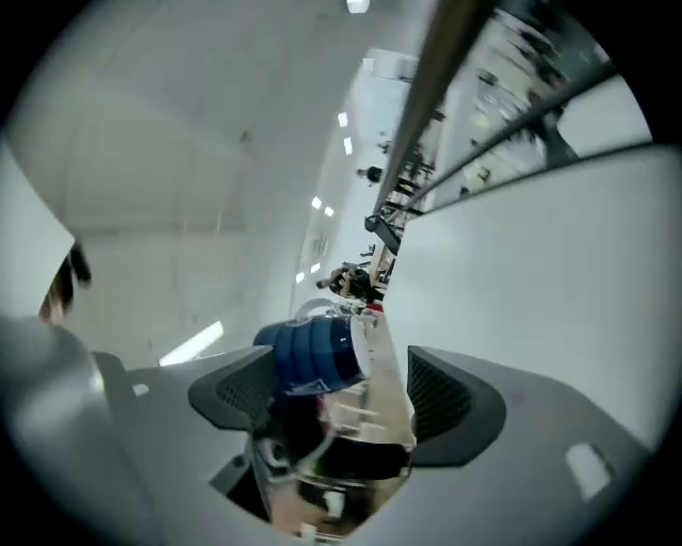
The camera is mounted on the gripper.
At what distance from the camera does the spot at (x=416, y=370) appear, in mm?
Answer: 69mm
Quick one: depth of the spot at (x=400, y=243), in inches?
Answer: 56.9in
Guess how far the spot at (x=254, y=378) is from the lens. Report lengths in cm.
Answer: 6.1cm
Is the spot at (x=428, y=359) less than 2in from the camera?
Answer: No
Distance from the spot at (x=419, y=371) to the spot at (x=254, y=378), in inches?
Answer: 3.1in
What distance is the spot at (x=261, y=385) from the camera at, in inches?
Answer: 2.6in
